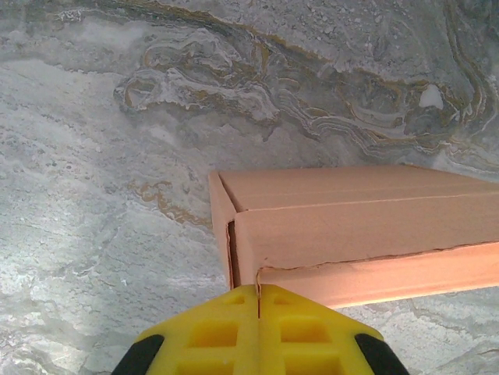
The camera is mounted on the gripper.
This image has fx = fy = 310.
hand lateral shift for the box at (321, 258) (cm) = right: 1.9
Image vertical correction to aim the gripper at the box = up
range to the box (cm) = 9.2
